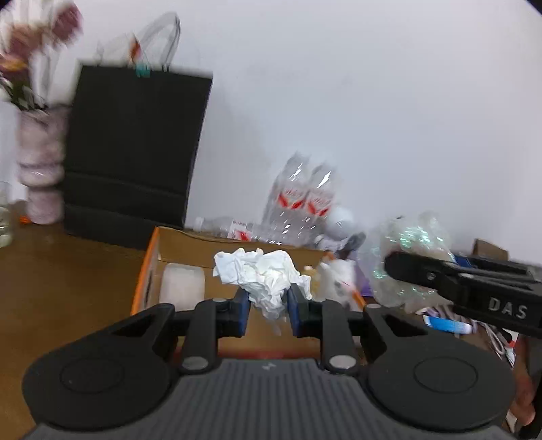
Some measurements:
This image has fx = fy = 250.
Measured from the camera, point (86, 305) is 28.2 cm away.
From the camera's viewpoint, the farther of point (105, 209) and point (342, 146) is point (342, 146).
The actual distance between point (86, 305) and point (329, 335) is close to 36.0 cm.
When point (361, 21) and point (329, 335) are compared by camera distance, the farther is point (361, 21).
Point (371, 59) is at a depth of 42.6 cm.
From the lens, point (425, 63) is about 43.6 cm away.
